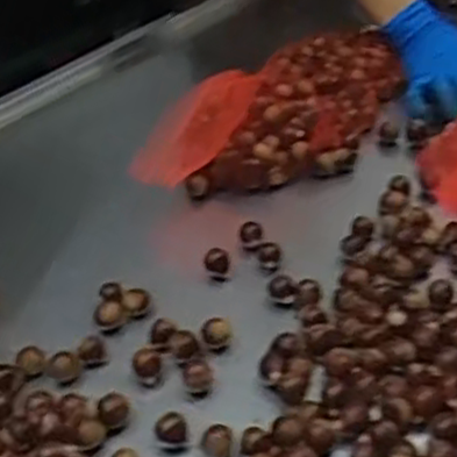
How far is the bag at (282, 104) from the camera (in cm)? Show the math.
Opposite edges: (130, 174), (399, 64)
Real size ≈ 31.2 cm
Apparent size = √((399 − 130)² + (174 − 64)²) = 291 px
Focal length ≈ 850 px
Distance = focal length × real size ÷ apparent size = 850 × 31.2 ÷ 291 = 91.1 cm
